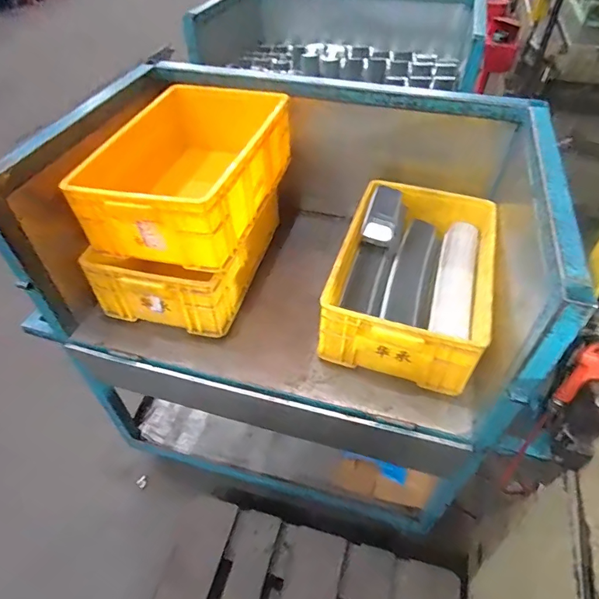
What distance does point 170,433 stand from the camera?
1.355m

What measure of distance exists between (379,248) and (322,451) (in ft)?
2.142

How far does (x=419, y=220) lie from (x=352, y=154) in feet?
1.032

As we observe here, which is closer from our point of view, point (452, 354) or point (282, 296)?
point (452, 354)

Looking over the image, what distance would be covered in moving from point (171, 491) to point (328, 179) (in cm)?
105.3

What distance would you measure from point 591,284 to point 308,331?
683 mm

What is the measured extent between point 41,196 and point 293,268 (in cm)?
58.6

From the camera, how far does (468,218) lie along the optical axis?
108.2 centimetres

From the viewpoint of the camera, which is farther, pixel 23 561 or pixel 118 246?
pixel 23 561

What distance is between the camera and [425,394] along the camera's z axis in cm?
90.6

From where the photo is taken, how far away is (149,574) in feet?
3.842

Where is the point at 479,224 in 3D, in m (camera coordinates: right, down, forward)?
(0.448, -0.187, 1.069)

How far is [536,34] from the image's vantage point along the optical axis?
1519 millimetres

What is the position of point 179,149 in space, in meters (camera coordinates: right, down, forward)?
(-0.297, -0.370, 1.063)

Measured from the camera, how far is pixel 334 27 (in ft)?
5.868

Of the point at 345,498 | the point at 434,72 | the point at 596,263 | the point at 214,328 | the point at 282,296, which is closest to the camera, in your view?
the point at 596,263

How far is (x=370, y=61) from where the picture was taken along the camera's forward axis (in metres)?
1.492

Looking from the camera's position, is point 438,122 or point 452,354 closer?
point 452,354

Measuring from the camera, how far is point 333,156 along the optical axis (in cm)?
126.6

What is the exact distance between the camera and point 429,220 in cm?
111.5

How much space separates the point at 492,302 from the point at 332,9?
1503 mm

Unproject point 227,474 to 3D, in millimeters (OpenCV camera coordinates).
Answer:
(-221, 538, 1318)

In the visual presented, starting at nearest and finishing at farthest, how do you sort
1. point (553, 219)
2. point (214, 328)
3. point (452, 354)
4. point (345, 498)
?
point (553, 219) < point (452, 354) < point (214, 328) < point (345, 498)
